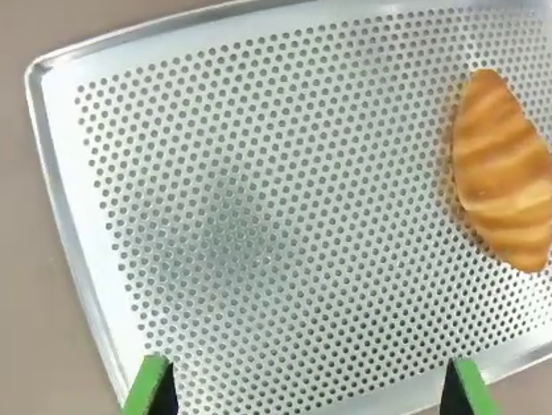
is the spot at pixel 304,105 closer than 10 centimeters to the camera nope
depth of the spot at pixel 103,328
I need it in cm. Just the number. 30
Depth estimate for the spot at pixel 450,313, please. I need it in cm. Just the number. 33
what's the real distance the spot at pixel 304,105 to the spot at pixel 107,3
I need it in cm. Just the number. 15
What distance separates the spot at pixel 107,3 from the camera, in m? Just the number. 0.29
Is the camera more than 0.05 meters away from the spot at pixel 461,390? yep
